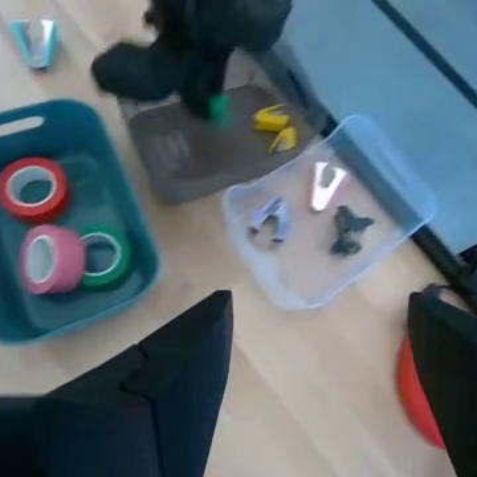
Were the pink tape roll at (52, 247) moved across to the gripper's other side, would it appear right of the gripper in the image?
yes
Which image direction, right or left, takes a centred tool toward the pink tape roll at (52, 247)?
left
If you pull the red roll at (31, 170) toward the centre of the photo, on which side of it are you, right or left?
right
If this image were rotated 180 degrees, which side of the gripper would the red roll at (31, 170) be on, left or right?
right
